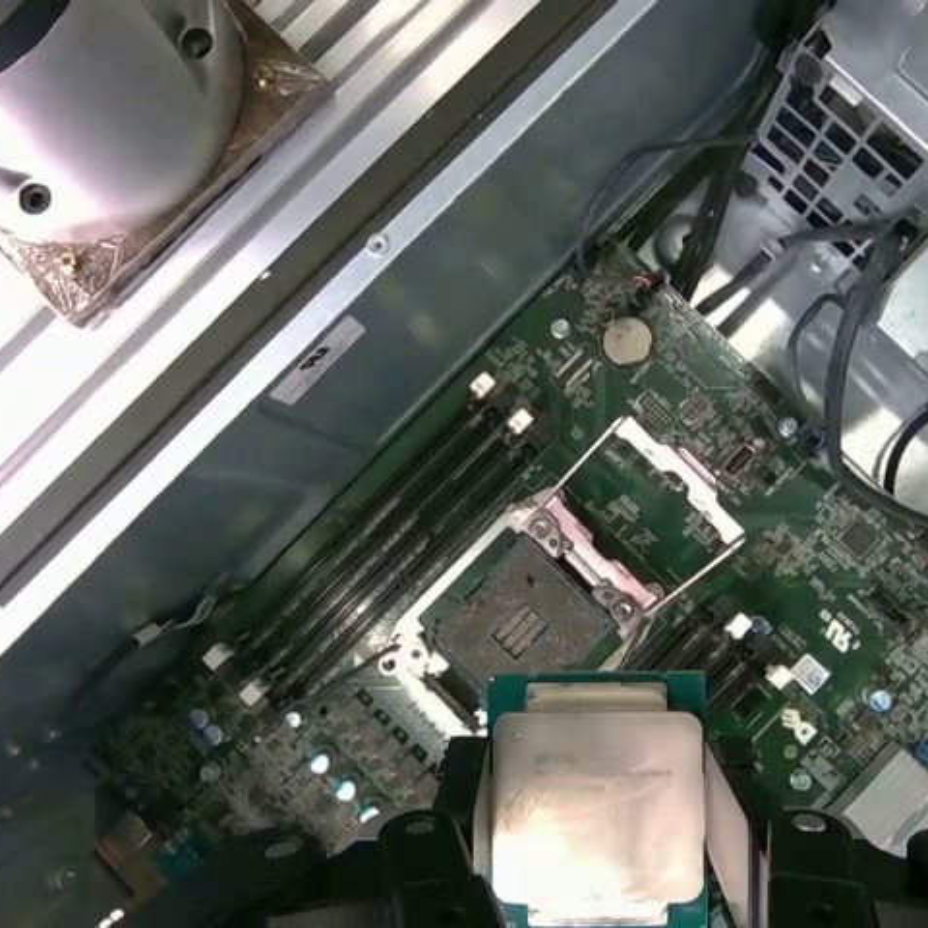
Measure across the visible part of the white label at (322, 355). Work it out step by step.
Actual size ≈ 3.0 cm
Opposite edges: (278, 400), (358, 321)
Size in the image = √((358 − 278)² + (400 − 321)²) = 112 px
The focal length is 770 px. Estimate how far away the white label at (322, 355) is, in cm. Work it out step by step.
Depth = focal length × actual size ÷ size in the image = 770 × 3.0 ÷ 112 = 20.6 cm
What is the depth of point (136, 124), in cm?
29.8
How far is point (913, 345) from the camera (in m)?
0.232
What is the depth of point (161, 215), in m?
0.337
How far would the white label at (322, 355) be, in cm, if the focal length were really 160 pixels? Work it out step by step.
Depth = focal length × actual size ÷ size in the image = 160 × 3.0 ÷ 112 = 4.3 cm
